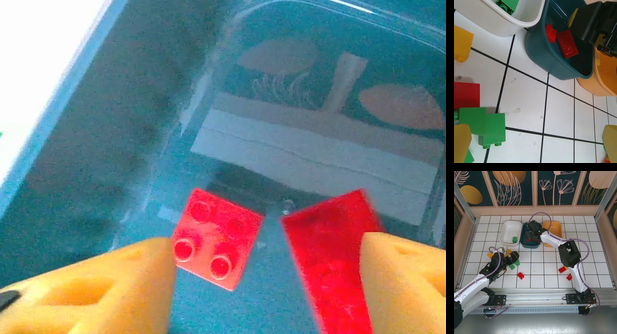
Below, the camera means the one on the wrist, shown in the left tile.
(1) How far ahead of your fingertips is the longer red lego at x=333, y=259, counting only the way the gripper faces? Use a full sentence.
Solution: The gripper's remaining advance to be level with the longer red lego at x=333, y=259 is 2.4cm.
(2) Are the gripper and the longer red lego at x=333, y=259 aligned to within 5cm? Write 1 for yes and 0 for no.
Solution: 1
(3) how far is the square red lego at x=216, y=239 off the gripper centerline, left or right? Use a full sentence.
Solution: The horizontal offset in the image from the tool tip to the square red lego at x=216, y=239 is 1.9cm to the left.
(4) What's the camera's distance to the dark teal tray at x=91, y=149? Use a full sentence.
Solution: From where the picture was taken, the dark teal tray at x=91, y=149 is about 13.0cm away.
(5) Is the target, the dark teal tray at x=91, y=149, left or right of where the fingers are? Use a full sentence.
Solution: For alignment with the dark teal tray at x=91, y=149, the direction of travel is left.
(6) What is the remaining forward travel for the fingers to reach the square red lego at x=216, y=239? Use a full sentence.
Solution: Measured along the approach axis, the fingertips are short of the square red lego at x=216, y=239 by 3.7cm.
